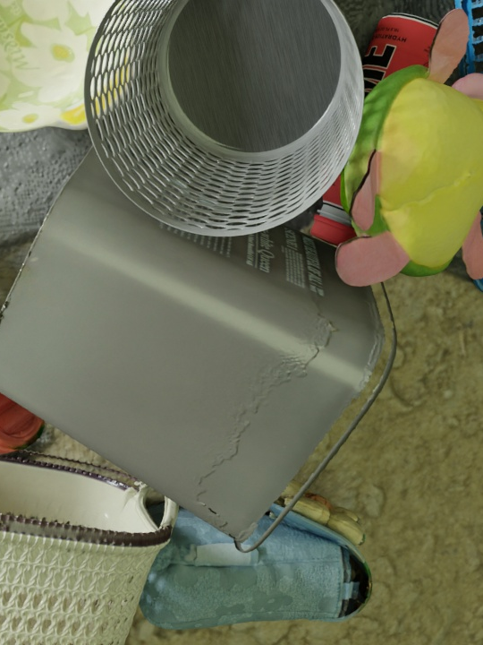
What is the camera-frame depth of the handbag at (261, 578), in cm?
67.5
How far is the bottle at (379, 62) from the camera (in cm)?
64.2
